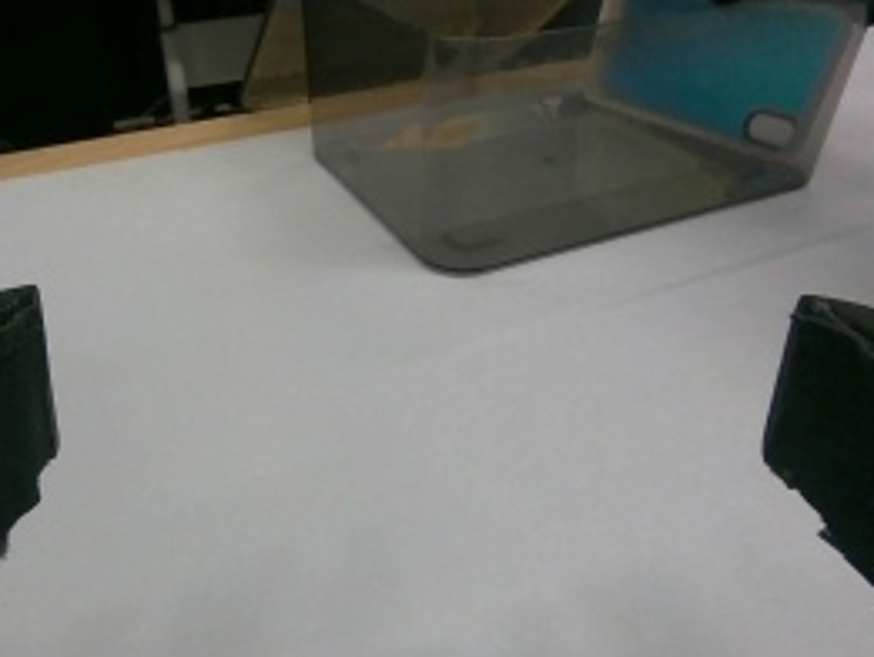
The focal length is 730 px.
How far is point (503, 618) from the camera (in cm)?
18.1
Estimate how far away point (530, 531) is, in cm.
20.2
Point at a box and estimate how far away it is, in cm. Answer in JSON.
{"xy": [557, 105], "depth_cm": 28.1}
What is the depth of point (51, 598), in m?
0.190
